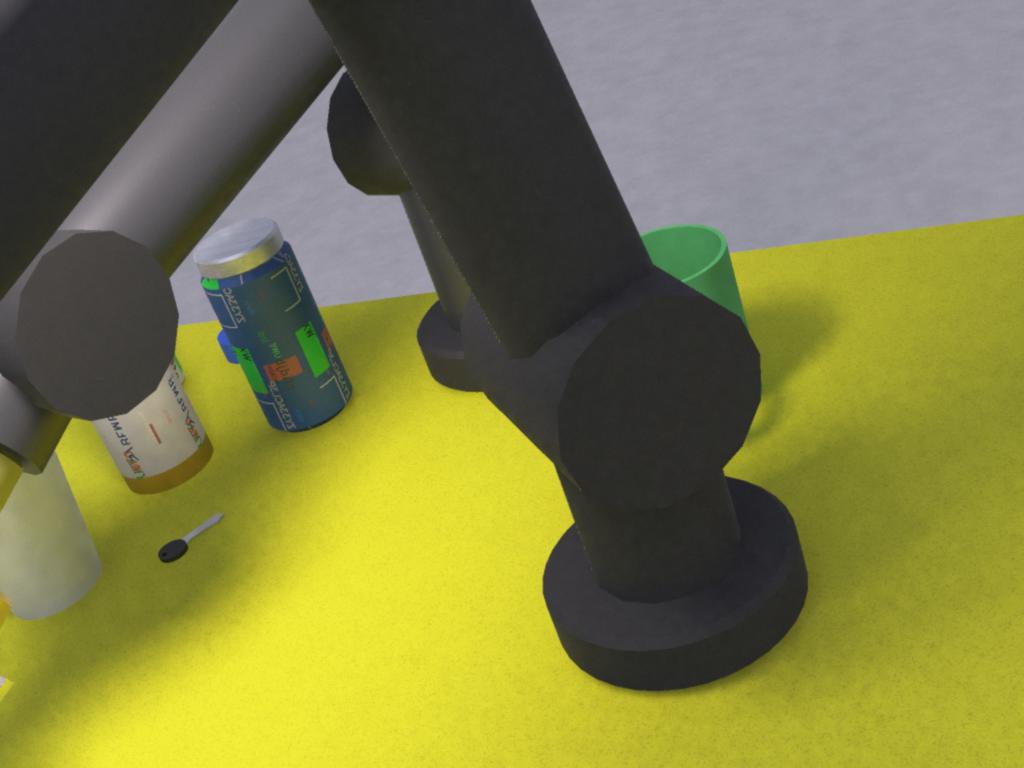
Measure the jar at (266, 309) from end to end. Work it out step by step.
Physical size ~ 15.3 cm
Edge pixels: (227, 226), (320, 424)
Apparent size = sqrt((320 - 227)**2 + (424 - 226)**2) = 219 px
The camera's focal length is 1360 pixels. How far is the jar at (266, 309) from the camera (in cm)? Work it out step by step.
Distance = focal length * physical size / apparent size = 1360 * 15.3 / 219 = 95.0 cm
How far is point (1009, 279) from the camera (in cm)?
86.4
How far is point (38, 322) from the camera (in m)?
0.63
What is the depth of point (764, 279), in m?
0.96
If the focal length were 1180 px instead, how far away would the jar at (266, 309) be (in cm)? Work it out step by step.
Distance = focal length * physical size / apparent size = 1180 * 15.3 / 219 = 82.4 cm
